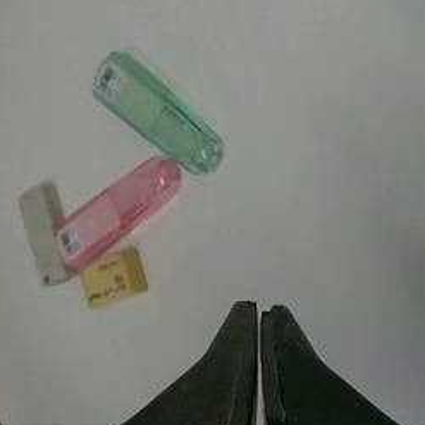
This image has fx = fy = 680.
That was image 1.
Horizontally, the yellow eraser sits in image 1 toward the left.
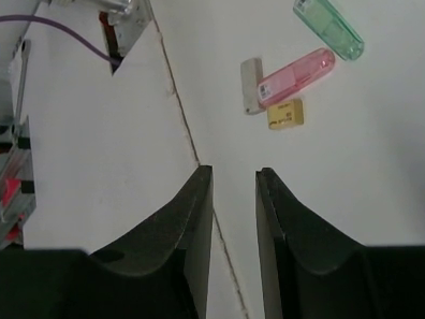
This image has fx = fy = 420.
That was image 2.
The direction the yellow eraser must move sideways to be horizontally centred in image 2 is left.
